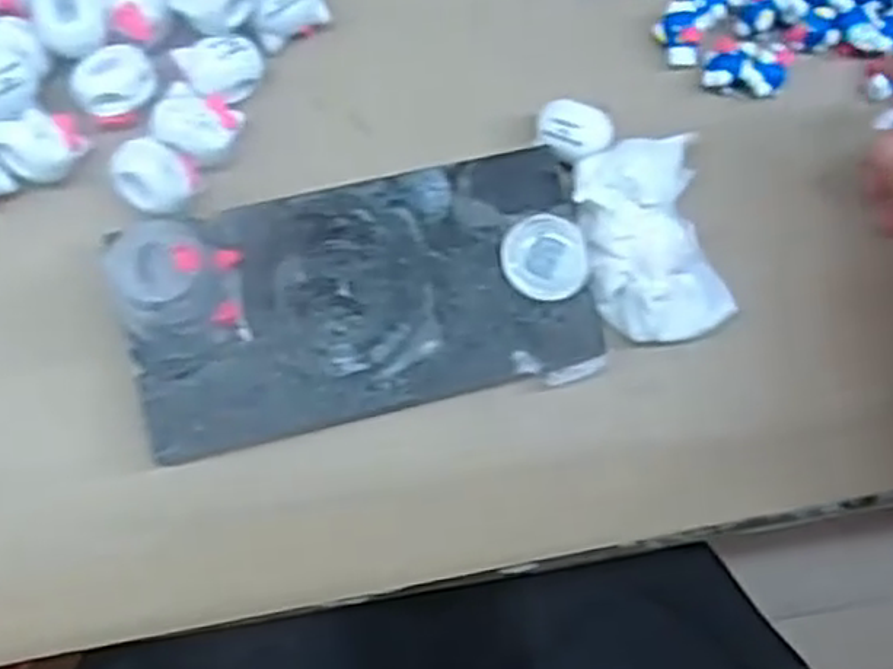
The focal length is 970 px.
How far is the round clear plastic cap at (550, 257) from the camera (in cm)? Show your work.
Opposite edges: (499, 257), (588, 257)
Real size ~ 2.9 cm
Apparent size = 588 - 499 = 89 px
Distance = focal length * real size / apparent size = 970 * 2.9 / 89 = 31.6 cm
